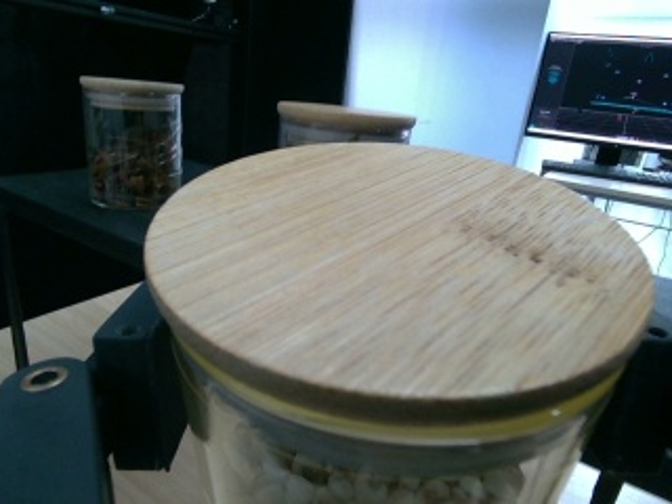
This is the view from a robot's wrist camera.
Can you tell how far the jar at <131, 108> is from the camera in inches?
I'd estimate 11.8 inches.
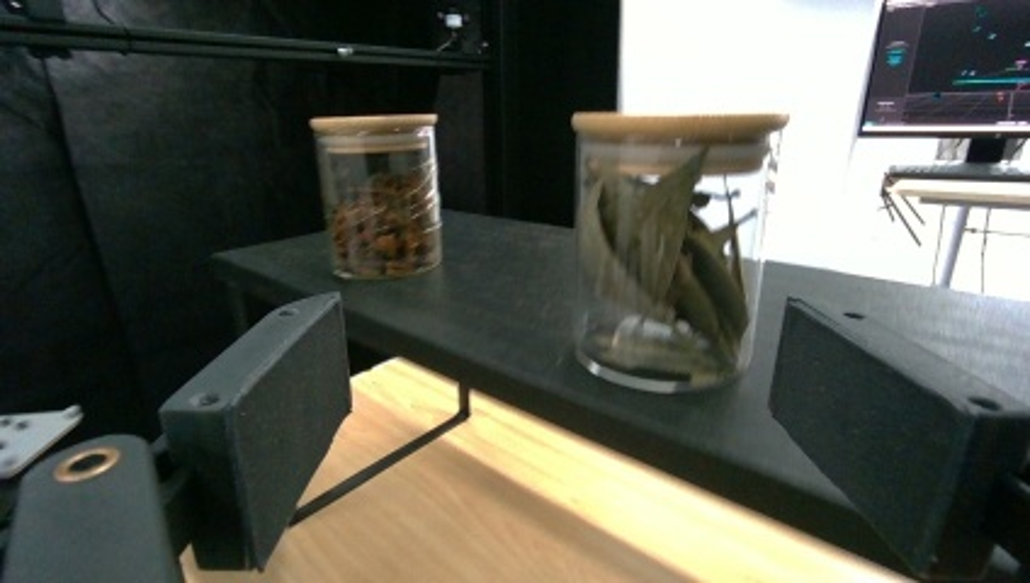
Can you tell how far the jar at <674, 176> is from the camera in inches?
I'd estimate 5.9 inches.
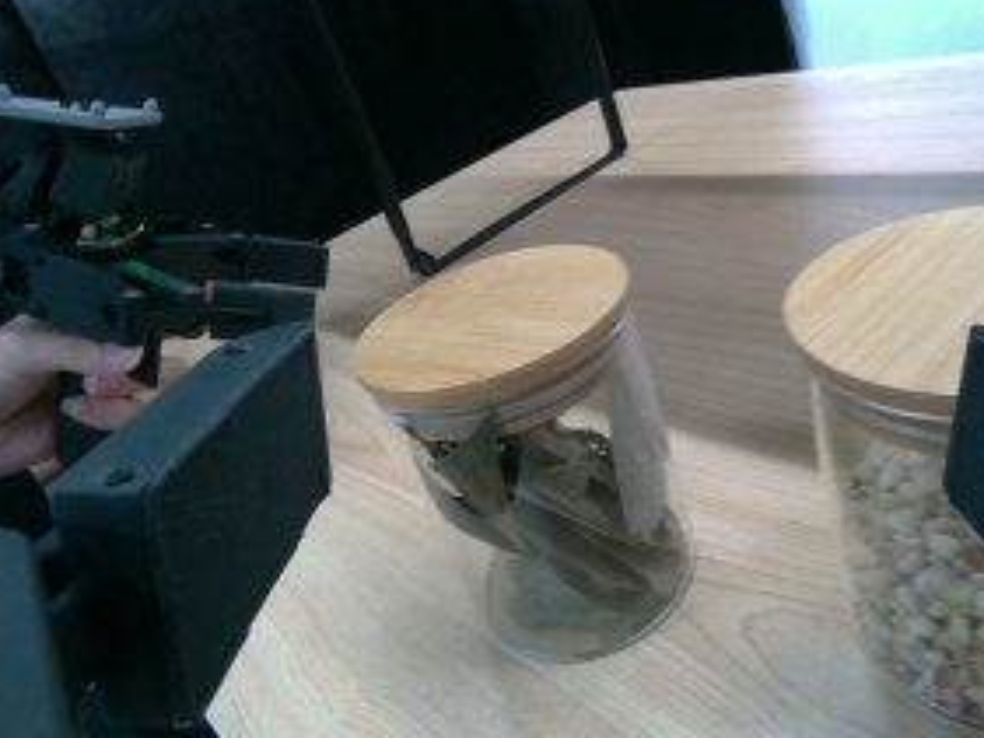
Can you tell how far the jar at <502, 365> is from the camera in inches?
I'd estimate 6.0 inches.
